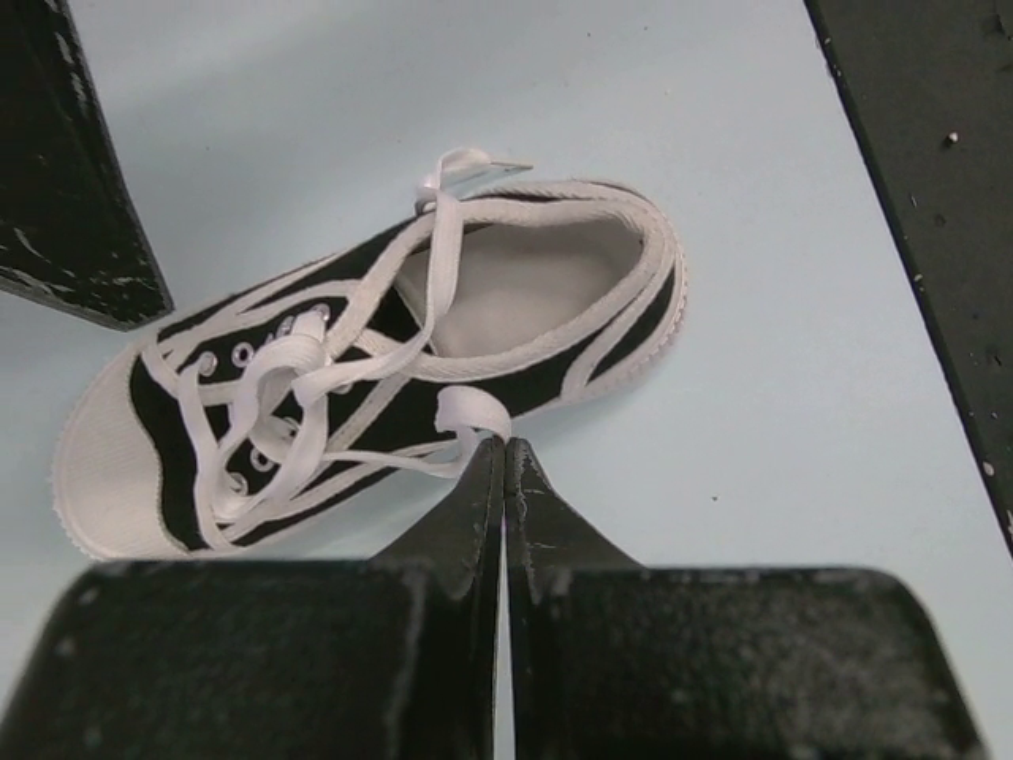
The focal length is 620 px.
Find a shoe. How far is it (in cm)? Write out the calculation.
Pixel: (532, 296)
Opposite edges: (307, 265), (419, 469)
Span in pixels = sqrt((419 - 307)**2 + (469 - 265)**2) = 233 px
Real span ~ 7.7 cm
Distance = focal length * real span / span in pixels = 620 * 7.7 / 233 = 20.5 cm
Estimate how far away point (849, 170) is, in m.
0.244
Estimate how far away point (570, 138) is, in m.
0.253
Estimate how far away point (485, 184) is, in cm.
25.5
